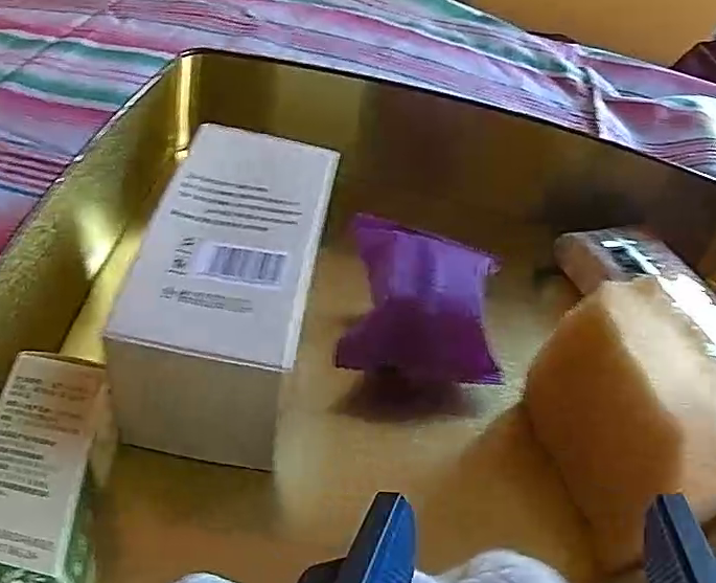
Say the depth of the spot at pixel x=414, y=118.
27.0 cm
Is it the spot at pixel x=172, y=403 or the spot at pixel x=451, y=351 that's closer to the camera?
the spot at pixel x=172, y=403
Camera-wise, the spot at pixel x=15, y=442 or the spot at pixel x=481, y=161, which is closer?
the spot at pixel x=15, y=442
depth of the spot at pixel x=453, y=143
27.5 cm
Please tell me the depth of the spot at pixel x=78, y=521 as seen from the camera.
14.3 cm
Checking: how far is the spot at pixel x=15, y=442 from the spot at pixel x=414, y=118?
20.0 cm
